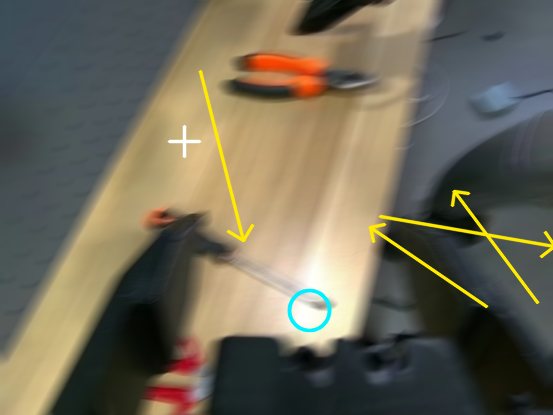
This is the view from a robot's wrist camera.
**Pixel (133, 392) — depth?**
3.0 inches.

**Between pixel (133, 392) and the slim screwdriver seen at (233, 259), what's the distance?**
8.8 inches.

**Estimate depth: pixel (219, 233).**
12.4 inches.

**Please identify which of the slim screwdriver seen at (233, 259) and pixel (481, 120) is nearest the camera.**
The slim screwdriver seen at (233, 259).

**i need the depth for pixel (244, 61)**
15.0 inches.

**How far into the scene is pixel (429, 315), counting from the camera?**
3.7 inches.

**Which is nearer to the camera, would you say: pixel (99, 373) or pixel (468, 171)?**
Pixel (99, 373).

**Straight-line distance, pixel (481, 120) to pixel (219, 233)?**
36.8 inches.

